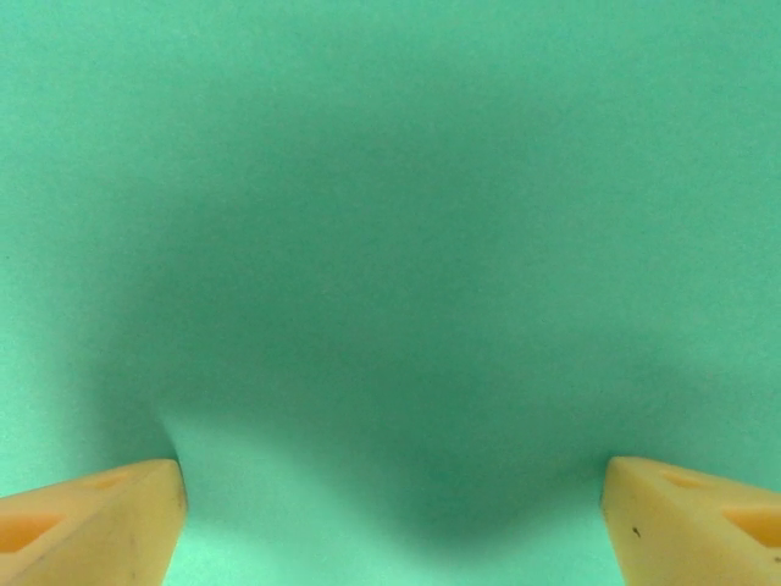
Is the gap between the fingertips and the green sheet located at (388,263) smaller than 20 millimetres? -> no
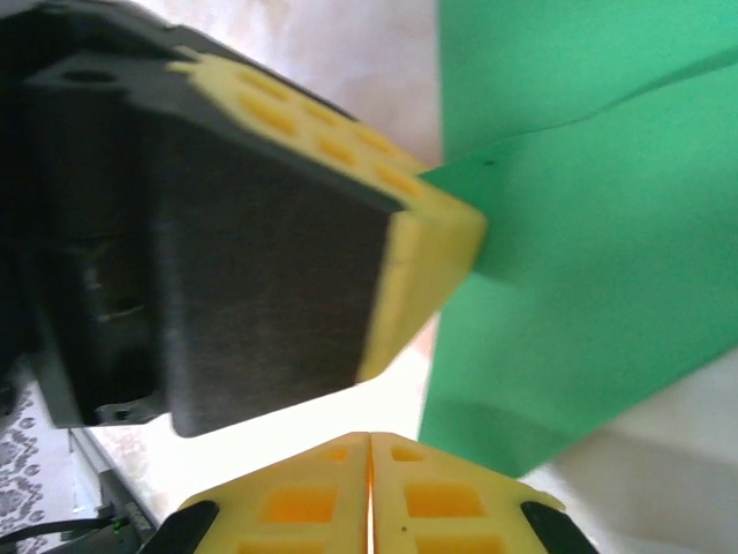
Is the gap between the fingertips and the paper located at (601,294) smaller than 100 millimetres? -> yes
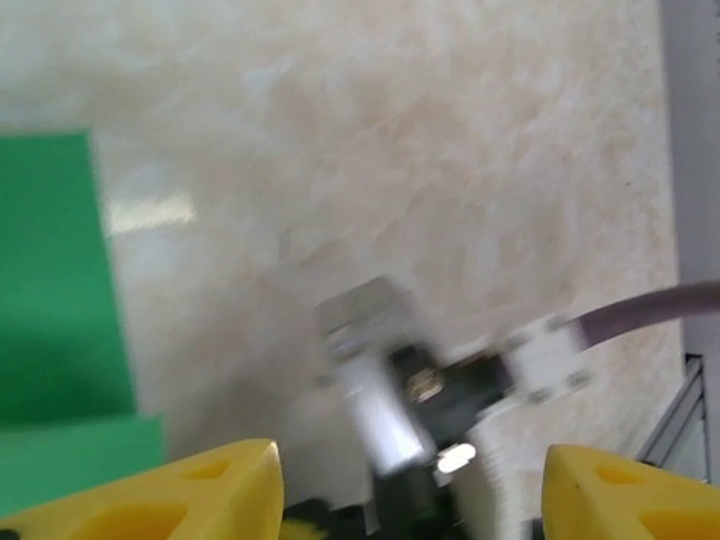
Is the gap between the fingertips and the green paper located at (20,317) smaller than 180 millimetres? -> yes
